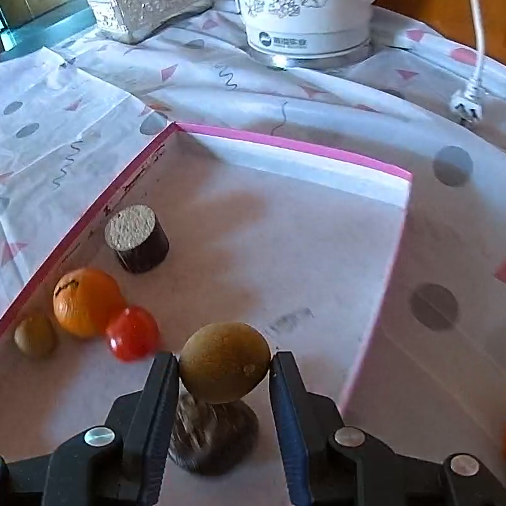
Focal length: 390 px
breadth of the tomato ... 2.7 cm
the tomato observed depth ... 19.3 cm
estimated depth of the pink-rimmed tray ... 24.5 cm
